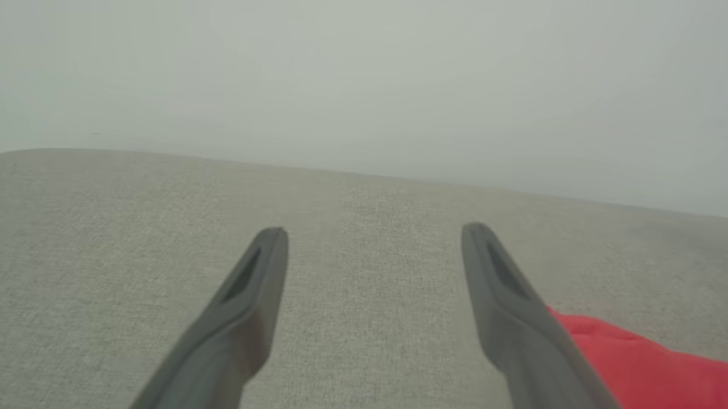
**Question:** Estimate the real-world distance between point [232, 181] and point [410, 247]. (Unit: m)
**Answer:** Close to 0.198 m.

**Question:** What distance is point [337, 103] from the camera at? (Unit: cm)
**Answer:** The depth is 63.7 cm.

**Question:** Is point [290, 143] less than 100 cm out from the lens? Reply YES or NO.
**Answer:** YES.

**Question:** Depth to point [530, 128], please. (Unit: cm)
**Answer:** About 64.3 cm.

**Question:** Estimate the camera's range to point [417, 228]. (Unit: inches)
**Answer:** 15.5 in from the camera.

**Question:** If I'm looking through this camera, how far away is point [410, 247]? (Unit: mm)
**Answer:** About 363 mm from the camera.

